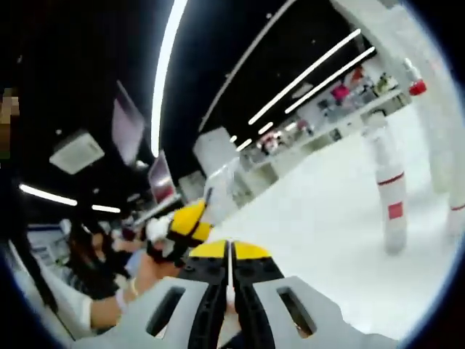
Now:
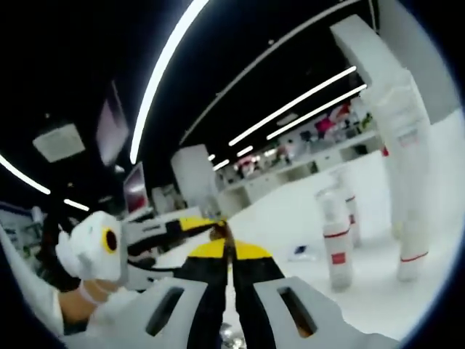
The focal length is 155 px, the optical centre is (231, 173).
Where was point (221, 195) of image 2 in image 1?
[249, 175]
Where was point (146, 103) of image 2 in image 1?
[157, 96]
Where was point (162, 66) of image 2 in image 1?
[165, 58]
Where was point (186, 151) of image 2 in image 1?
[207, 137]
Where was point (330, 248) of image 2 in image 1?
[386, 198]
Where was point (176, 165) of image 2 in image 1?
[199, 152]
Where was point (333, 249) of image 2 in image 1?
[388, 198]
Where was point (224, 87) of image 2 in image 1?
[232, 67]
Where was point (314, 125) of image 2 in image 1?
[330, 93]
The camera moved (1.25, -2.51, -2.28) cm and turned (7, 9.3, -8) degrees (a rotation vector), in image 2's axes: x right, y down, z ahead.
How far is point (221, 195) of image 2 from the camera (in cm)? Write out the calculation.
Same point in image 1: (249, 175)
Lens distortion: small
Corrected for the turn = (249, 175) rotated by (-7, -9.3, 8) degrees = (222, 195)
Disparity in x = 222 − 221 = 1 px, too small to triangulate
Depth ≈ 373.8 cm
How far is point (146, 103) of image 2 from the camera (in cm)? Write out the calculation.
Same point in image 1: (157, 96)
Lens distortion: too large to triangulate
Depth ≈ 202.0 cm
